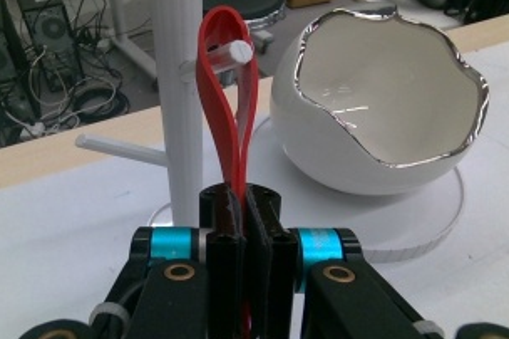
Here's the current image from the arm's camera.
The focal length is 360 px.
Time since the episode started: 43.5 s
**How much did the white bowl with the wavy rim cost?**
Can't tell from the photo.

**Pick the nearer of the white stand near (181, 106) and the white egg-shaped bowl near (384, 106).**
Going with the white stand.

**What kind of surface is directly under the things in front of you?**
A white tabletop.

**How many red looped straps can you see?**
There is one red looped strap.

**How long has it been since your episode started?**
43.5 s

